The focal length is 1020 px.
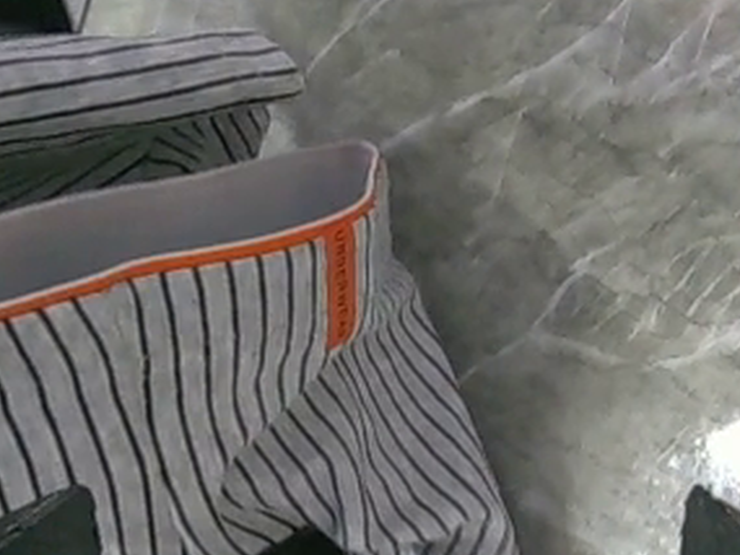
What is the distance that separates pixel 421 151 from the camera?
31.2 centimetres

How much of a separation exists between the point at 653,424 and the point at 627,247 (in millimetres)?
45

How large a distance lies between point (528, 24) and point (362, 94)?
2.64 inches

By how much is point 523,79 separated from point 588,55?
0.84 inches

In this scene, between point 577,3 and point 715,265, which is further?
point 577,3

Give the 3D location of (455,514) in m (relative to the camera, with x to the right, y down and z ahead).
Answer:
(0.023, 0.065, 0.273)

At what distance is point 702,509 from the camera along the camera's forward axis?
136mm

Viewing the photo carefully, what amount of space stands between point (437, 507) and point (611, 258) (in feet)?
0.263

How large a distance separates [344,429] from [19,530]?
0.129m

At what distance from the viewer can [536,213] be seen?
0.279m

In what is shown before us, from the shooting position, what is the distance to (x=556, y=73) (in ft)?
0.907

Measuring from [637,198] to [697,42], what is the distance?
39 mm

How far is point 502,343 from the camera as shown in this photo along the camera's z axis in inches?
11.20

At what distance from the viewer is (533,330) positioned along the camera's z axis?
276 mm

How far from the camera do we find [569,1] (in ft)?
0.901

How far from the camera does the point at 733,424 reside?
0.231 m

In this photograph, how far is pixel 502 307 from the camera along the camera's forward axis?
0.936ft

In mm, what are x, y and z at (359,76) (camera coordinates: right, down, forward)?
(-3, -63, 334)

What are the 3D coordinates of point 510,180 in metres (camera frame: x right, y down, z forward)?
(0.039, -0.026, 0.286)
